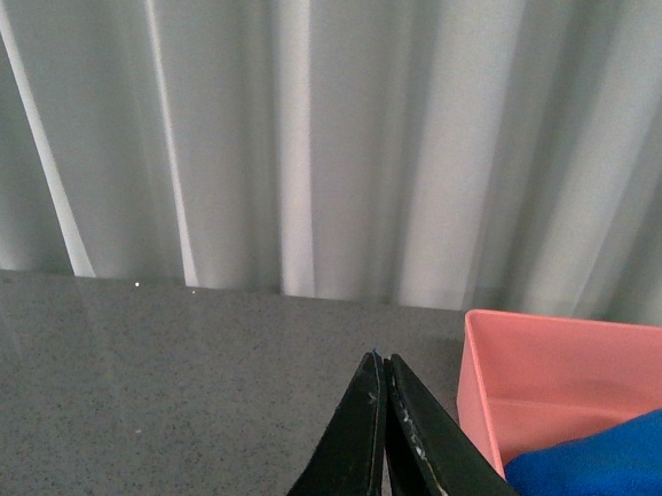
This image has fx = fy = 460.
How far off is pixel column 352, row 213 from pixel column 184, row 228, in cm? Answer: 21.6 cm
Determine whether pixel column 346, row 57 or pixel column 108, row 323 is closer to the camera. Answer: pixel column 346, row 57
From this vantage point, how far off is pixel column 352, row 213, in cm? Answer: 56.8 cm
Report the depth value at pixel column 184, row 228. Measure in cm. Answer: 58.8 cm
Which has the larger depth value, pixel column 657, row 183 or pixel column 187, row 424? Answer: pixel column 657, row 183
